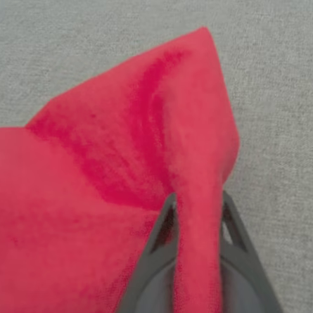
camera-to-spot at (64, 307) distance: 12 cm
camera-to-spot at (86, 220) distance: 13 cm
camera-to-spot at (288, 298) distance: 12 cm
camera-to-spot at (22, 230) distance: 13 cm
camera-to-spot at (94, 49) distance: 22 cm
camera-to-spot at (70, 306) distance: 12 cm
the spot at (142, 14) z-depth: 25 cm
Euclidean the spot at (288, 298)–the spot at (142, 14): 21 cm
